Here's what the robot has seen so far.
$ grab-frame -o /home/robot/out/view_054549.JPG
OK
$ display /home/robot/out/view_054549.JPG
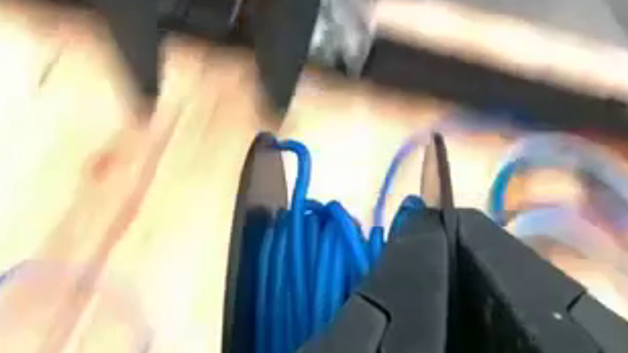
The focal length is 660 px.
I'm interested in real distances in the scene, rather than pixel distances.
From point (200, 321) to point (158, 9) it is 8.8 inches.
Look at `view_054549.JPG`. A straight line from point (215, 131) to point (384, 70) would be 6.2 inches long.
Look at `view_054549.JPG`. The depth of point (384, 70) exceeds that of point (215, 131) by 3.1 inches.
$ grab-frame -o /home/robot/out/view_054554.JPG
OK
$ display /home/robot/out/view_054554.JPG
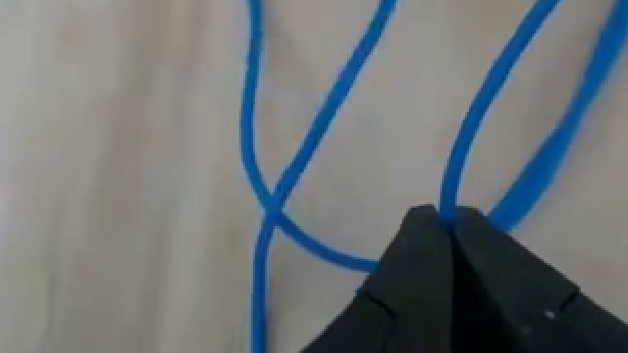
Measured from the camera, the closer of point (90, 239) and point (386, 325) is point (386, 325).
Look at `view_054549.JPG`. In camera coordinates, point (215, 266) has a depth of 15.0 inches.
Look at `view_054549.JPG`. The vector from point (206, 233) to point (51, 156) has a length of 4.2 inches.
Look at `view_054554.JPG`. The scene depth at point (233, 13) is 5.6 inches.
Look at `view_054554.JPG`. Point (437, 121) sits 5.1 inches from the camera.
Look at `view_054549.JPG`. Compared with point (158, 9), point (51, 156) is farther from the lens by 10.0 inches.
